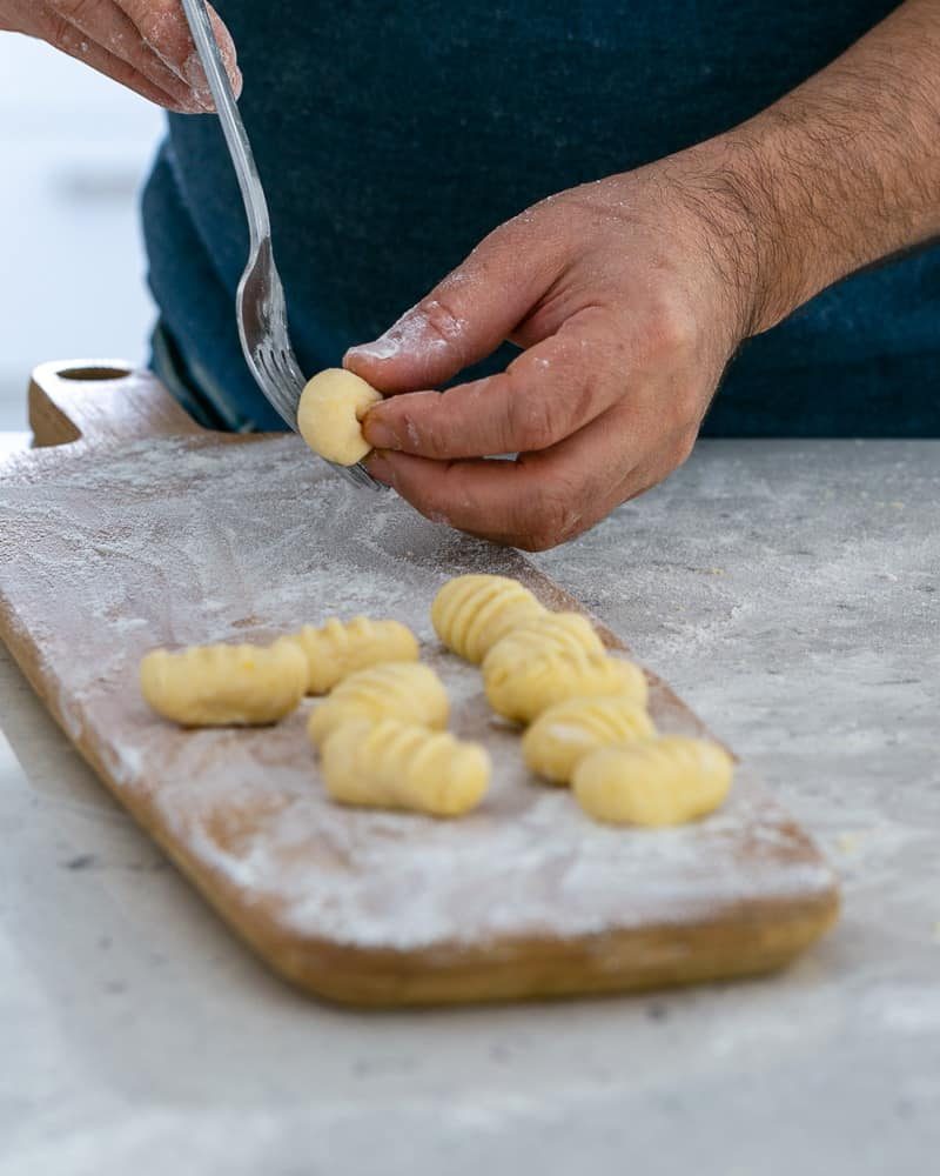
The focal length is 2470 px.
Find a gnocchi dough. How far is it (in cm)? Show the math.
Location: (404, 768)
Edge pixels: (322, 756), (489, 780)
Apparent size = √((489 - 322)² + (780 - 756)²) = 169 px
True size ≈ 3.6 cm
Depth = focal length · true size / apparent size = 2470 · 3.6 / 169 = 52.6 cm
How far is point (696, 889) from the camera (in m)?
0.51
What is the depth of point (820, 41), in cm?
78.8
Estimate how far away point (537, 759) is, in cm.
54.7
